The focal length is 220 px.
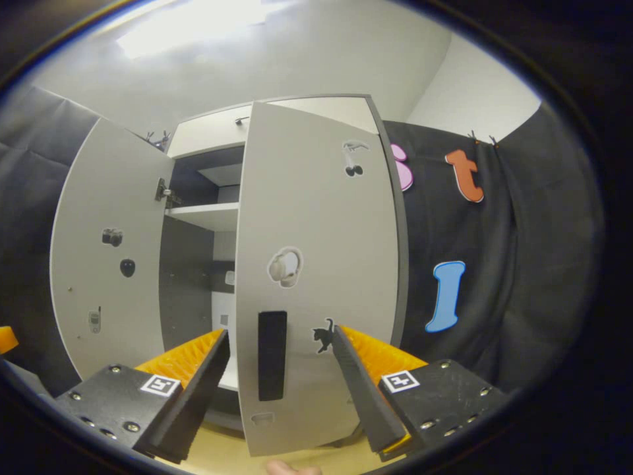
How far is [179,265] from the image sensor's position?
44.8 centimetres

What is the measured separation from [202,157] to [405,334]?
925mm

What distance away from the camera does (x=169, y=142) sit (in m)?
0.404

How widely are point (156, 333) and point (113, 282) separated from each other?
0.590 feet

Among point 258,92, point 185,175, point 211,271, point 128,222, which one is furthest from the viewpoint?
point 258,92

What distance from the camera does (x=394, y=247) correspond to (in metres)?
0.336

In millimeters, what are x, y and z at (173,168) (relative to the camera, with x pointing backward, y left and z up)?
(-398, 335, 194)

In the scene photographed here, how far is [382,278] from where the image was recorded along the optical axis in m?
0.313

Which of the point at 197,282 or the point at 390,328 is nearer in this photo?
the point at 390,328

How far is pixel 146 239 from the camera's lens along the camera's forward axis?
12.92 inches

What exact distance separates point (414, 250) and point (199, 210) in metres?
0.669

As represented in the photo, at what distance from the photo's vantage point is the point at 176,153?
393 mm

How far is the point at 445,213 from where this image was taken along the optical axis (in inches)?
27.06

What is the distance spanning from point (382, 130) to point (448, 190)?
49.0 centimetres

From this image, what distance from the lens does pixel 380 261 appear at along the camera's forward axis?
31.4 centimetres

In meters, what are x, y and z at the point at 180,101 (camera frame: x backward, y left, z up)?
(-1.157, 1.057, 1.339)

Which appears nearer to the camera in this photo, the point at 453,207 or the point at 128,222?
the point at 128,222

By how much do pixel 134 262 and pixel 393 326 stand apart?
1.618 ft

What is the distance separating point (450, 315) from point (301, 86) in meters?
1.935

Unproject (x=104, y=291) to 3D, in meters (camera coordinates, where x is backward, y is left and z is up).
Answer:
(-0.208, 0.347, -0.105)

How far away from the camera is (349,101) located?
39.9 centimetres

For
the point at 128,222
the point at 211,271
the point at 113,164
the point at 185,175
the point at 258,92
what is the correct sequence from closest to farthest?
the point at 113,164, the point at 128,222, the point at 185,175, the point at 211,271, the point at 258,92
